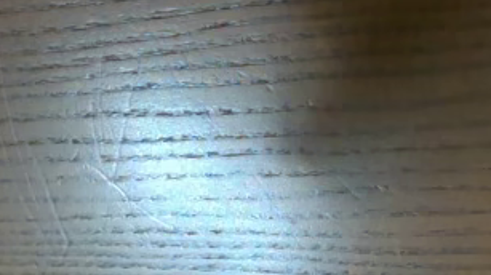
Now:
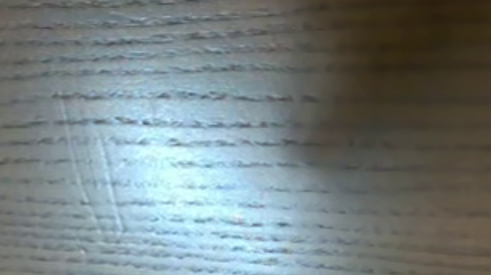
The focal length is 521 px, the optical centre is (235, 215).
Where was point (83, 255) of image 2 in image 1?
[38, 268]
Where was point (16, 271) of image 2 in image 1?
out of view
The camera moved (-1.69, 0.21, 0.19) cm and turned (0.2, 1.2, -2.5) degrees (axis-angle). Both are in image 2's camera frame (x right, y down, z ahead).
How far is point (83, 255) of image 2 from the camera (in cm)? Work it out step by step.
Same point in image 1: (38, 268)
Lens distortion: small
Corrected for the turn = (38, 268) rotated by (-0.2, -1.2, 2.5) degrees = (23, 261)
Disparity in x = 23 - 83 = -60 px
Pixels from centre = 23 - 235 = -212 px
Depth = (focal length * move right - pixels from centre * move ahead) / disparity = (521 * (-1.69) - (-212) * 0.19) / (-60) = (-880.49 - (-40.28)) / (-60) = -840.21 / (-60) = 14.0 cm
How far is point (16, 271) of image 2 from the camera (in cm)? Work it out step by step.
Same point in image 1: out of view, so can't triangulate
Depth by eye: about 14.7 cm
